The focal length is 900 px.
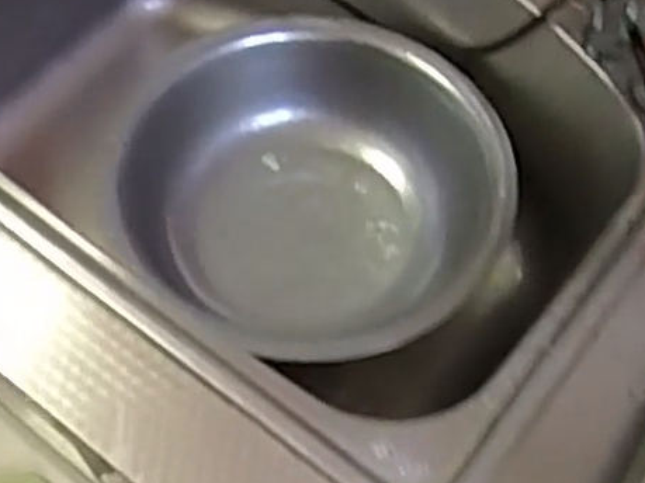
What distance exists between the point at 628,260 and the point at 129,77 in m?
0.45

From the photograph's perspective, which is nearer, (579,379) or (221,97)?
(579,379)

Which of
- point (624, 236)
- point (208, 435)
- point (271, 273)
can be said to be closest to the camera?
point (208, 435)

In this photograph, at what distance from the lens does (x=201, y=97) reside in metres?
0.80

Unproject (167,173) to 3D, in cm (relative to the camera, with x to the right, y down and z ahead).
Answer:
(-13.7, -6.0, 79.5)

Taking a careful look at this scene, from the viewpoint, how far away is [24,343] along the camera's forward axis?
530 millimetres

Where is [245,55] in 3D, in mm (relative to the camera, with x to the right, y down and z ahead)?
(-68, -163, 796)

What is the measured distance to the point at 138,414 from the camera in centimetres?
51.0

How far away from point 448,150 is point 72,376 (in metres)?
0.40

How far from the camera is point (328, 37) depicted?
79.7 cm

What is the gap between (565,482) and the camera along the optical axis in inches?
19.92

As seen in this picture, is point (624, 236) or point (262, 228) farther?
point (262, 228)

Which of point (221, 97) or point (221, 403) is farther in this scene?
point (221, 97)

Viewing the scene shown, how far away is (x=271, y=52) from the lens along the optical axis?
2.616ft

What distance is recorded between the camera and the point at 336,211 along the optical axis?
0.80 meters

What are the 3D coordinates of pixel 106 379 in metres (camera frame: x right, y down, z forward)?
(-0.126, 0.081, 0.517)

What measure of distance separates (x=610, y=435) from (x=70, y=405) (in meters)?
0.31

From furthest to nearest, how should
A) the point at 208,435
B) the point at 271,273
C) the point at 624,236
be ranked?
the point at 271,273, the point at 624,236, the point at 208,435

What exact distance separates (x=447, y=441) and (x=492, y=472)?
0.03 m

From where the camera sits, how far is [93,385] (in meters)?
0.52

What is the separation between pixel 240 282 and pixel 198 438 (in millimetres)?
272

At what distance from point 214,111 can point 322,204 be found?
12.7 centimetres

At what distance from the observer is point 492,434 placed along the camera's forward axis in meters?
0.52
